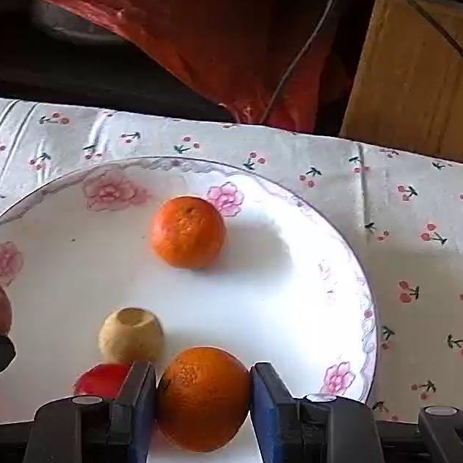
A robot ignoring depth compares the image sizes of the tangerine at (187, 233) and the brown fruit at (203, 390). Would it underestimate or overestimate the true size of the tangerine at (187, 233) relative to the brown fruit at (203, 390)? -> Underestimate.
Is the sign of range_to(the tangerine at (187, 233)) minus range_to(the brown fruit at (203, 390)) negative or positive? -> Positive.
Would a line sliding down from the top of the photo reach the brown fruit at (203, 390) before the tangerine at (187, 233)? -> No.
